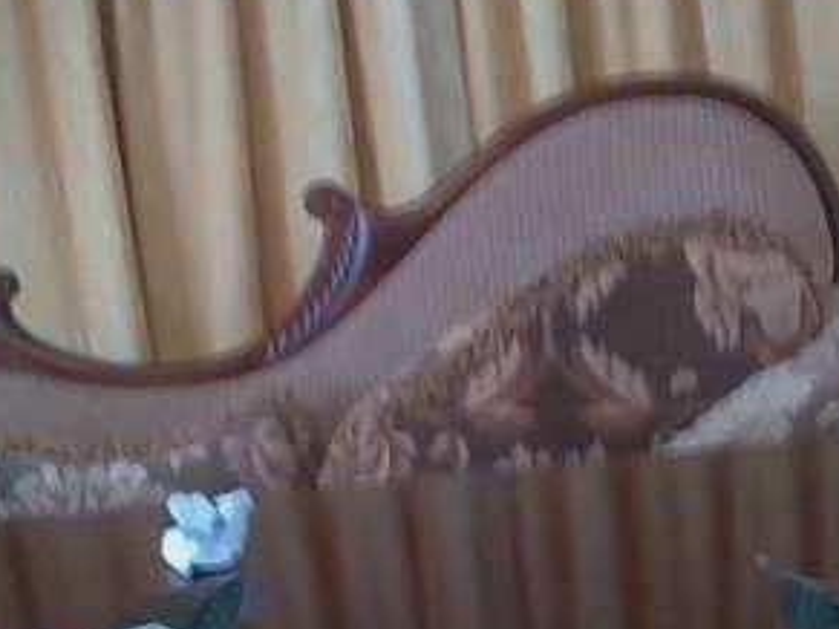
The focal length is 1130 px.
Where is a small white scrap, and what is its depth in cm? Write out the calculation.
Position in the image: (203, 538)
Edges: (162, 536), (245, 532)
Size in pixels = √((245 − 162)² + (536 − 532)²) = 83 px
True size ≈ 4.1 cm
Distance from the camera = focal length × true size / size in pixels = 1130 × 4.1 / 83 = 55.8 cm
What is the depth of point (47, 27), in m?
2.27
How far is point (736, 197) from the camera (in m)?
1.71
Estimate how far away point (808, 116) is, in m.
2.28
